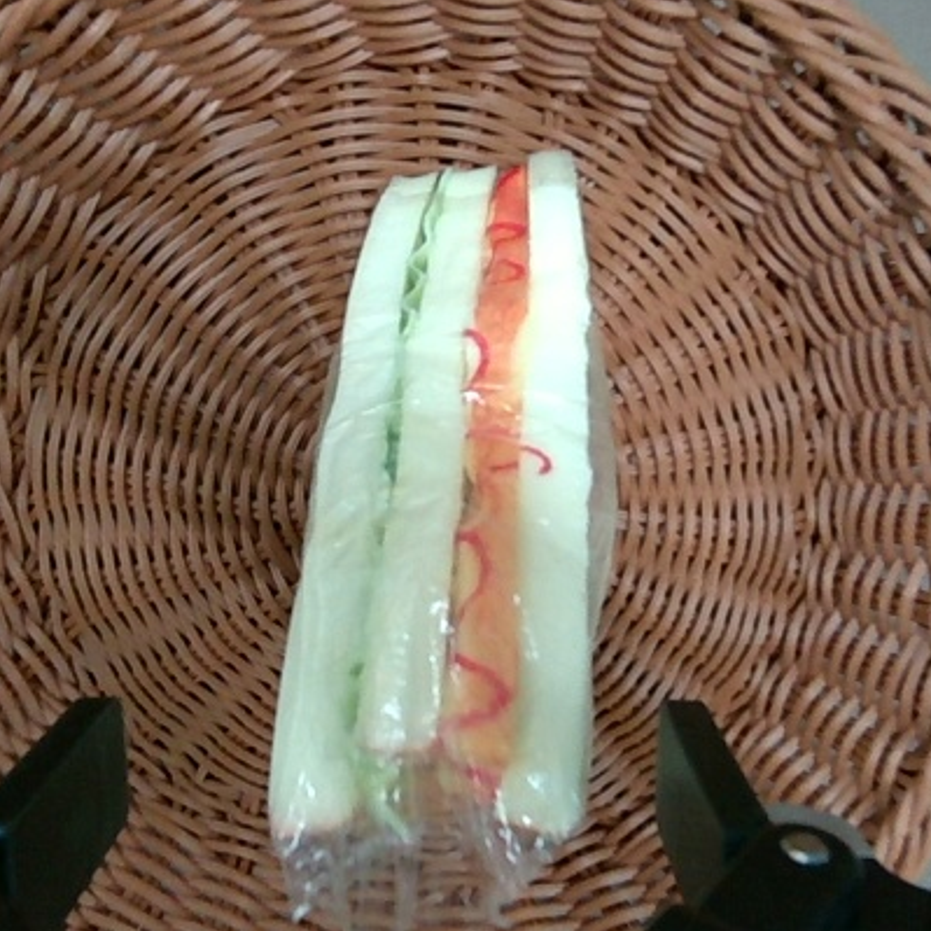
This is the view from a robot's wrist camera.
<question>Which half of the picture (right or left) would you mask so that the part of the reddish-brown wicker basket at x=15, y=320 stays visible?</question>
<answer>right</answer>
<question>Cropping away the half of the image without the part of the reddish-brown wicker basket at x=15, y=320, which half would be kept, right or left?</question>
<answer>left</answer>
